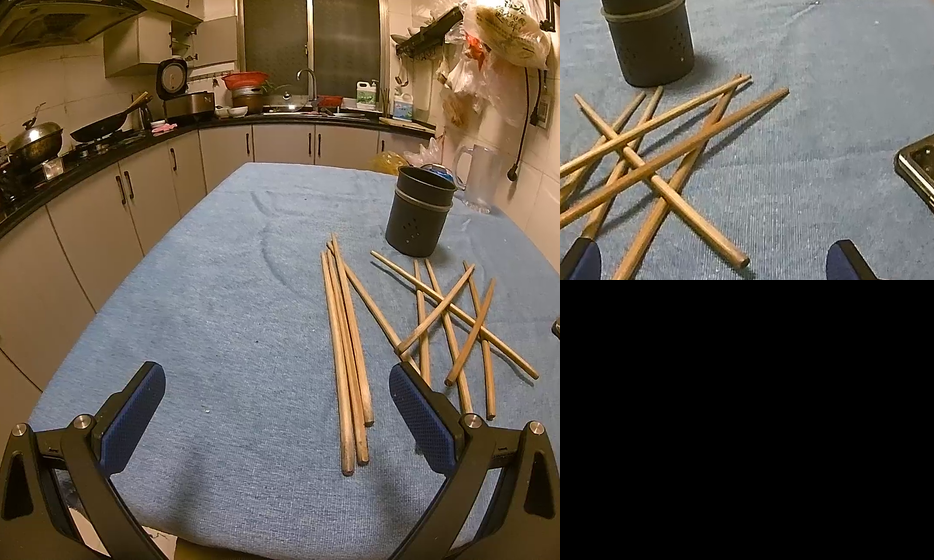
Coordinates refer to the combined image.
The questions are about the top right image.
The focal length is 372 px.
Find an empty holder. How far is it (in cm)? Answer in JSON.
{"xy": [647, 25], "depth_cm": 30.4}
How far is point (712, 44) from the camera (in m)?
0.395
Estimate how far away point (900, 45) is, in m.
0.343
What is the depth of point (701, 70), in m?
0.356
